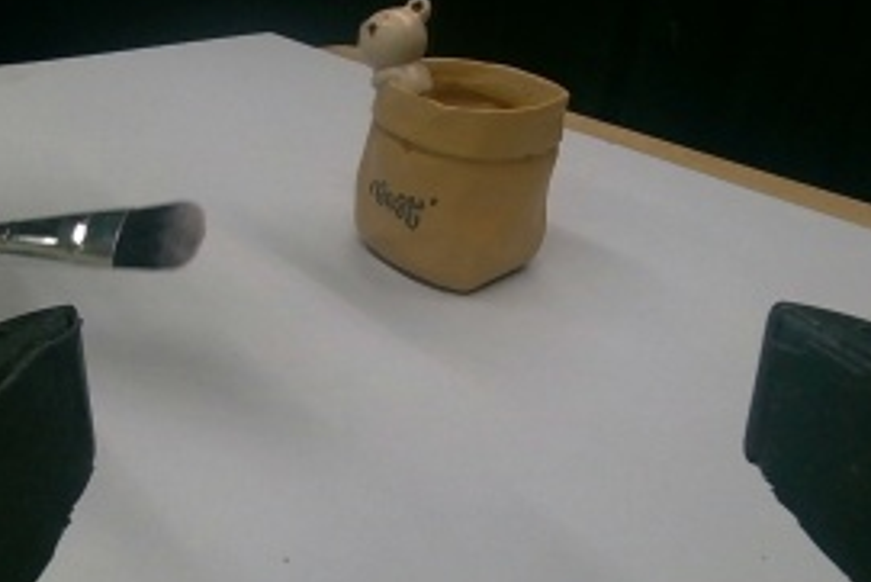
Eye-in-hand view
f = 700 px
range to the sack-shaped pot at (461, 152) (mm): 261
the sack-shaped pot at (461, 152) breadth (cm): 7.5
